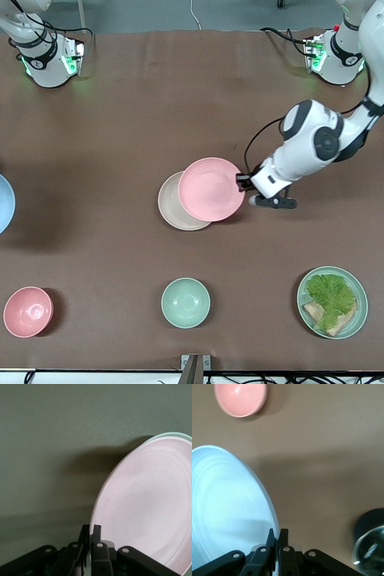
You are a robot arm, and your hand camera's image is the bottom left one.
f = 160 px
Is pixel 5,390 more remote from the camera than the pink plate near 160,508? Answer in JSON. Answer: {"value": false}
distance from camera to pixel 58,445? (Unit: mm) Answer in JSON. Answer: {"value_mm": 193}
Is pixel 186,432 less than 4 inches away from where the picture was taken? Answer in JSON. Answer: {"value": false}
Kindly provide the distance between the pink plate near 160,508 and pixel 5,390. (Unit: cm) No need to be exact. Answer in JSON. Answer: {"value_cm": 22}
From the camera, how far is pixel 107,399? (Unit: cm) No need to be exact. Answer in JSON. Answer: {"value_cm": 20}
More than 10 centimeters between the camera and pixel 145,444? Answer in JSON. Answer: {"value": true}
